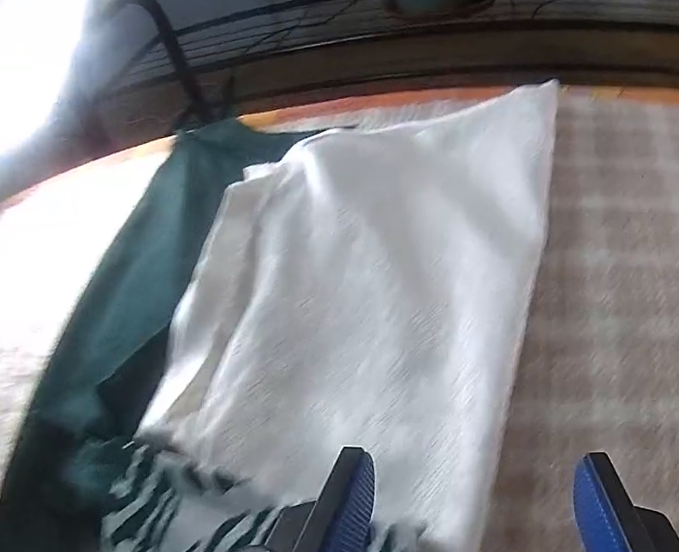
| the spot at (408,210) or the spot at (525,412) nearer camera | The spot at (525,412) |
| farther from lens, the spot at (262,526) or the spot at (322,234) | The spot at (322,234) |
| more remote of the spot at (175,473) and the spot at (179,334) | The spot at (179,334) |
